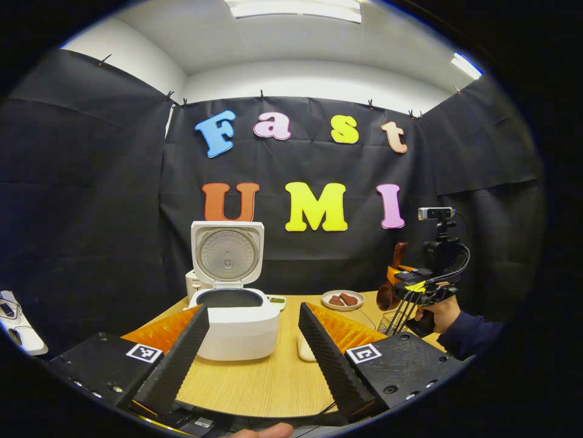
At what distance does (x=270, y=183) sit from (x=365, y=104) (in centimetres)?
92.1

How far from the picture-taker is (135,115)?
61.4 centimetres

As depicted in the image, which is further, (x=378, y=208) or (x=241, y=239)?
(x=378, y=208)

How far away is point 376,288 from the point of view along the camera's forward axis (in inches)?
37.12

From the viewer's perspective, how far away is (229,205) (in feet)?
3.108

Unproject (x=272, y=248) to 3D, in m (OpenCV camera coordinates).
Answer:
(-0.092, 0.164, 0.935)

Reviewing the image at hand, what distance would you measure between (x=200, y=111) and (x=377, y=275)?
4.983 feet

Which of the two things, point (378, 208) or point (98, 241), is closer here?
point (98, 241)

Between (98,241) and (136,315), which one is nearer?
(98,241)

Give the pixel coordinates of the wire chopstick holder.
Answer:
[393,323]

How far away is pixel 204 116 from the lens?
951 mm

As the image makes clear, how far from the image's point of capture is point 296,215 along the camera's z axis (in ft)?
3.172

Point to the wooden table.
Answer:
(262, 383)

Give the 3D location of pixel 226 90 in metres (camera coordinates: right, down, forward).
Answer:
(-0.404, -1.031, 1.018)

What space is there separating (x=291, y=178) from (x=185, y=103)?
0.935 meters

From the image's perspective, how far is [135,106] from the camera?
0.595 meters

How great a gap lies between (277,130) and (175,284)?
1144 mm

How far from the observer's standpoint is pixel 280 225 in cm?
95.5

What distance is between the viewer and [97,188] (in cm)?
48.3
